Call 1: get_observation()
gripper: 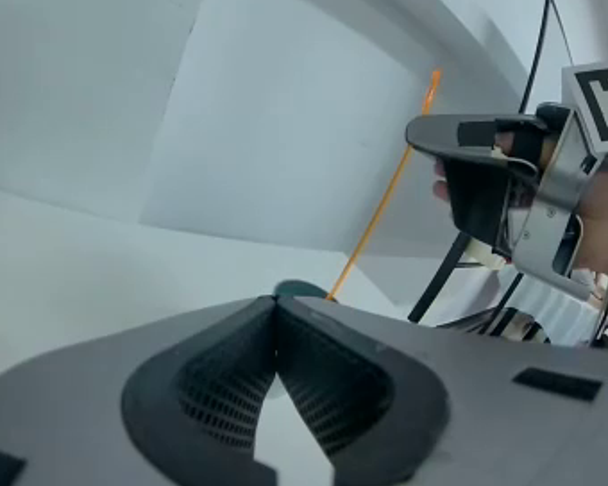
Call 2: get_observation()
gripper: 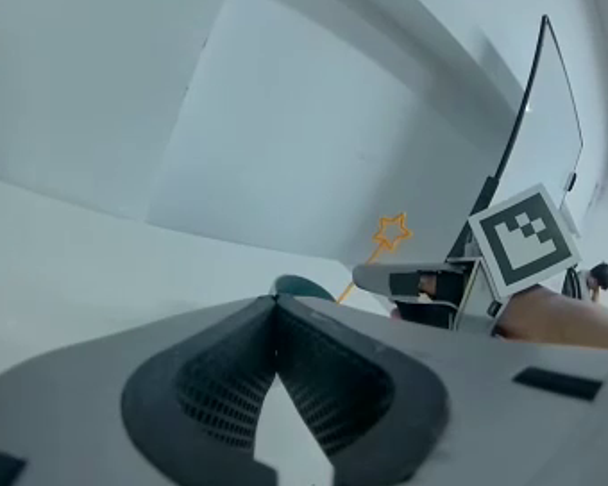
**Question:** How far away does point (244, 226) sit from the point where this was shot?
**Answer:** 77.2 centimeters

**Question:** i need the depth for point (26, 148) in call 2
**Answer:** 29.5 centimeters

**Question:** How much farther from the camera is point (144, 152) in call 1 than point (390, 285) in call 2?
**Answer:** 12.3 centimeters

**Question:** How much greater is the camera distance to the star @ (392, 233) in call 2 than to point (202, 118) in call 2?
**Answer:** 51.8 centimeters

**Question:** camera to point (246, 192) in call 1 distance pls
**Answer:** 70.0 centimeters

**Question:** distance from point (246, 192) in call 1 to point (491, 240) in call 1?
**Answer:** 59.4 centimeters

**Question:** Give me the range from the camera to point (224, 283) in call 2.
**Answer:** 44.6 centimeters

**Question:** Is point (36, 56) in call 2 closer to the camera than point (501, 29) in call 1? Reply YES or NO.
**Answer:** YES

